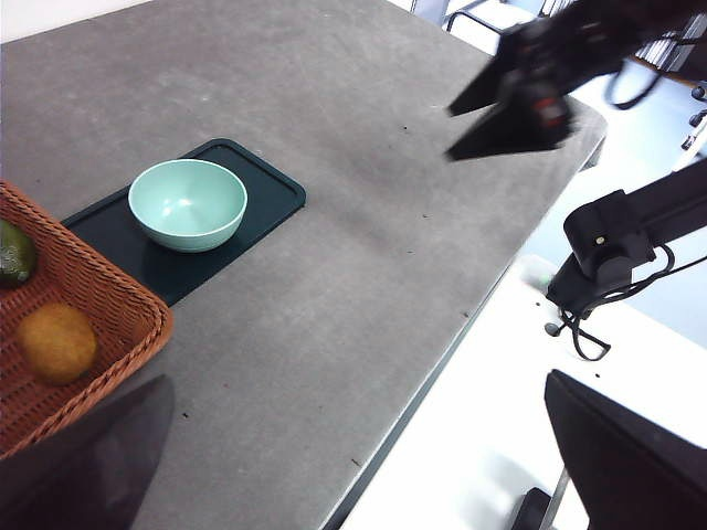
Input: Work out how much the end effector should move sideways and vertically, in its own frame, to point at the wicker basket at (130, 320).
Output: Left by 8.4 inches, then down by 5.5 inches
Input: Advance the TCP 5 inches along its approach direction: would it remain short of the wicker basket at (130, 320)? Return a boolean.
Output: True
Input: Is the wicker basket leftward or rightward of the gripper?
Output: Left
